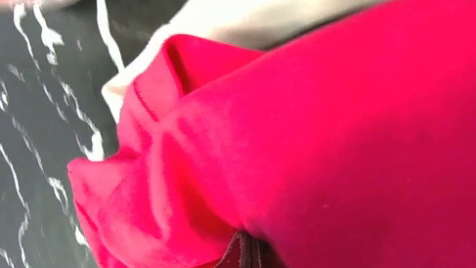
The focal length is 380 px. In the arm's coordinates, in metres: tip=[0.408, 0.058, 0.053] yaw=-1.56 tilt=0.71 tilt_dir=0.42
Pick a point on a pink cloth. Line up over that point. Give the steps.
Pink cloth: at (387, 147)
Going straight down, the gripper lands at: (281, 211)
Offset right in the picture ≈ 0.047 m
Offset up in the picture ≈ 0.037 m
Picture right, in the arm's axes = (cos(yaw), sin(yaw)) = (cos(-1.56), sin(-1.56)) = (0.011, -1.000)
Picture up, in the arm's axes = (-sin(yaw), cos(yaw)) = (1.000, 0.011)
Move = offset right × picture right + offset up × picture up = 0.047 × (0.011, -1.000) + 0.037 × (1.000, 0.011) = (0.038, -0.047) m
New position = tip + move = (0.408, 0.058) + (0.038, -0.047) = (0.446, 0.011) m
Length of the move = √(0.038² + (-0.047)²) = 0.060 m
Lined up before moving (within 0.02 m)? 0.060 ≥ 0.02, so no
